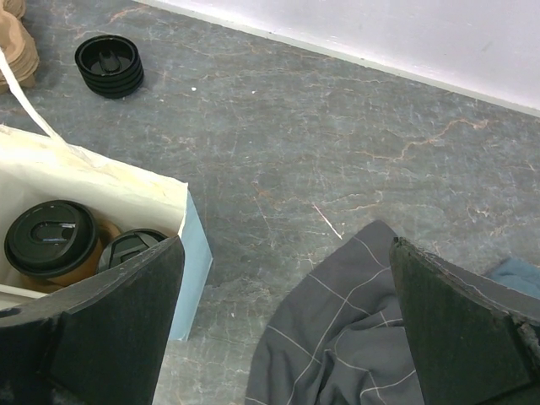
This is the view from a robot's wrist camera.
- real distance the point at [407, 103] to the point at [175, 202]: 0.485 m
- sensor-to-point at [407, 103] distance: 0.630 m
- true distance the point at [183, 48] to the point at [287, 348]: 0.517 m
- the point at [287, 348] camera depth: 0.463 m
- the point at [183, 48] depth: 0.641 m
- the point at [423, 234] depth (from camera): 0.542 m
